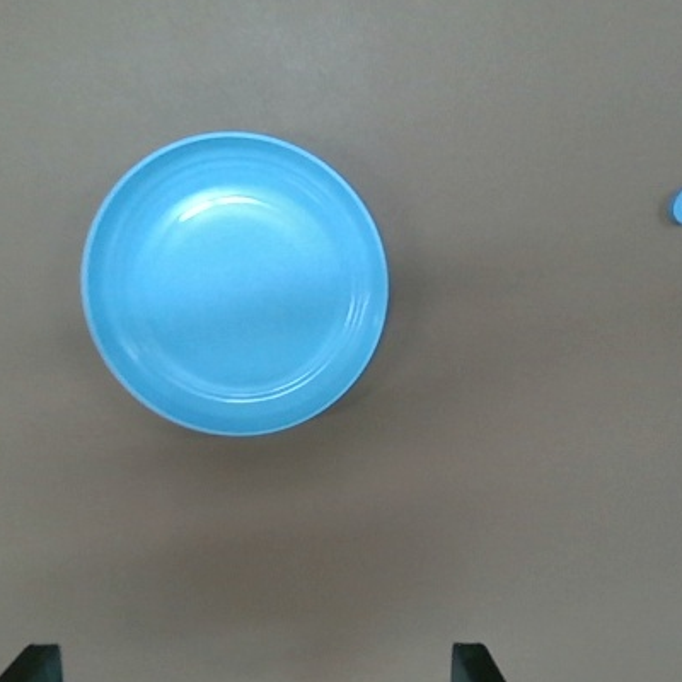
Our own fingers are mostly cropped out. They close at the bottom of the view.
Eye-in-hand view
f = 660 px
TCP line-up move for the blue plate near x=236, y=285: Left by 3 cm, up by 12 cm
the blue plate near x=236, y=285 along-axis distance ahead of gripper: 29 cm
